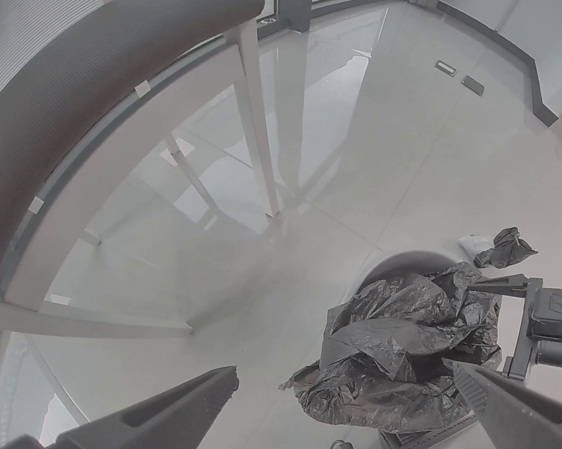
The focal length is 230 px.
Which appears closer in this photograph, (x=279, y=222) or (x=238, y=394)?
(x=238, y=394)

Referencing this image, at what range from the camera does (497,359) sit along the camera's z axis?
18.2 cm

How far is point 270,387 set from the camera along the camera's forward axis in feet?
1.329

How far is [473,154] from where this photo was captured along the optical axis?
63.6 centimetres

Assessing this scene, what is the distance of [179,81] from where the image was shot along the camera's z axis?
0.190 meters

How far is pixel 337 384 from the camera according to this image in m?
0.141

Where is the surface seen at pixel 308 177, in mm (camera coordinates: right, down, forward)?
(70, -125, 609)

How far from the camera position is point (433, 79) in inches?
32.79

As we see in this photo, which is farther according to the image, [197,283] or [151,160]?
[151,160]

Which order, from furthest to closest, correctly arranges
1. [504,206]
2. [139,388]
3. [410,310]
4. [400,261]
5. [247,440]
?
[504,206]
[139,388]
[247,440]
[400,261]
[410,310]

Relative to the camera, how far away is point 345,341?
6.33 inches

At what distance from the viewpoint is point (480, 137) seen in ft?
2.210

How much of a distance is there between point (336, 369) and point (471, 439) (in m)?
0.274

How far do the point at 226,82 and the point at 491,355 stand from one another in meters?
0.460

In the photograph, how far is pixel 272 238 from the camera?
21.31 inches

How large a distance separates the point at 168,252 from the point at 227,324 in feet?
0.735

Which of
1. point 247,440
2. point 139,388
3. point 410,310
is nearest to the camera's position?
point 410,310

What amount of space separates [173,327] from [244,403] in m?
0.208

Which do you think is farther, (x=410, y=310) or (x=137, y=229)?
(x=137, y=229)

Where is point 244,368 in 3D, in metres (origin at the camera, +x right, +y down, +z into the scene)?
(-0.086, 0.290, 0.425)

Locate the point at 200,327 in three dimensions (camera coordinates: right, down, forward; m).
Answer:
(-0.180, 0.213, 0.467)

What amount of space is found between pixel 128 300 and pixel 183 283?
15.4 cm

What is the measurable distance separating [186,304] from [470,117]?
46.90 inches
